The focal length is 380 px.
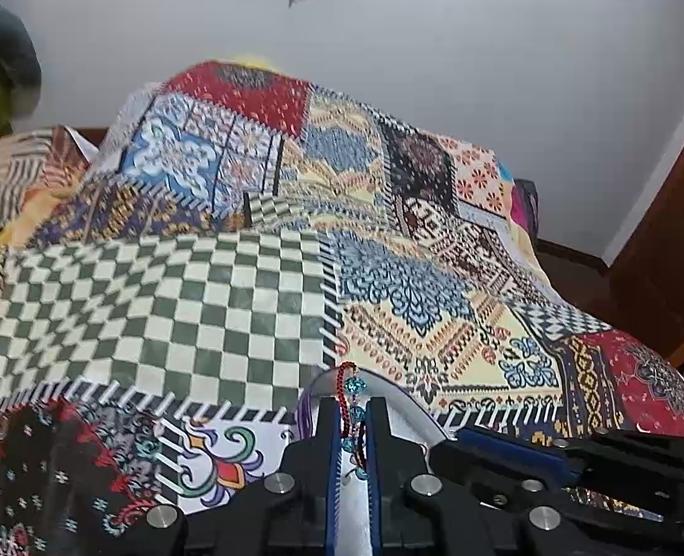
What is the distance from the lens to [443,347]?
0.24 meters

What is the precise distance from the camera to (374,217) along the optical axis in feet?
1.77

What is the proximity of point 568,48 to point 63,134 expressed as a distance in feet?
5.73

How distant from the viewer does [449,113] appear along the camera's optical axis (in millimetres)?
1381

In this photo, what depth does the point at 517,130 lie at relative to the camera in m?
1.44

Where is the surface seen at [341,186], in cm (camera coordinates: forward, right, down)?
(55.3, -0.1, -13.4)

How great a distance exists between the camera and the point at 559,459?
11.9 cm

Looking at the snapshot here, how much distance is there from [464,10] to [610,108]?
86.3cm

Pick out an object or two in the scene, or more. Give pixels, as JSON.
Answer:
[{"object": "red beaded thread bracelet", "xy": [353, 386]}]

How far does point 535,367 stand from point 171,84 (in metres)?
0.61

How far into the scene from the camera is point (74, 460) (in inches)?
5.30

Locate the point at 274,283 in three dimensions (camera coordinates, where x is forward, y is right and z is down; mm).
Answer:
(235, -42, 3)

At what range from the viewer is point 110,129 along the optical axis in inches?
18.36

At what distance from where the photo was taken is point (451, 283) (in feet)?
0.99

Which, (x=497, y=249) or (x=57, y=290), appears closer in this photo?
(x=57, y=290)

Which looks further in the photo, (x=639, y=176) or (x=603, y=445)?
(x=639, y=176)

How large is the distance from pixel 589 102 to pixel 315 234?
171.5 cm

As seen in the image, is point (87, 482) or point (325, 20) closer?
point (87, 482)
